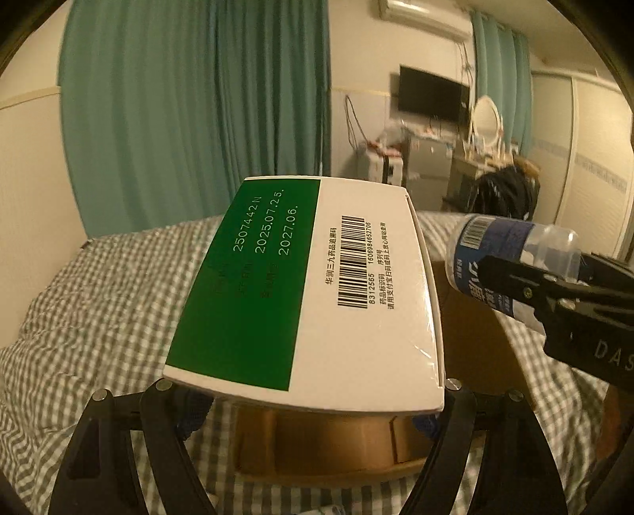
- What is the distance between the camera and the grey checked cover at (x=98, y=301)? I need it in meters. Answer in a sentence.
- From where the picture was taken, the grey checked cover at (x=98, y=301) is about 0.323 m away.
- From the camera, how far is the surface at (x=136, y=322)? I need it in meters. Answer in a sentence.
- Relative to the camera, the surface at (x=136, y=322) sits at a depth of 0.299 m.
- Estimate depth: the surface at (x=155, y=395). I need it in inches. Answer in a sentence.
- The distance between the lens and the surface at (x=155, y=395) is 2.6 in.
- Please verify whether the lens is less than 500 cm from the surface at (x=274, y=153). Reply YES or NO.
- YES
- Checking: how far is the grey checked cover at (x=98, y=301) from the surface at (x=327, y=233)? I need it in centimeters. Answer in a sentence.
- As the crow flies, the grey checked cover at (x=98, y=301) to the surface at (x=327, y=233) is 46.0 cm.
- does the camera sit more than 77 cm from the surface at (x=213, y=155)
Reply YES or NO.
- YES
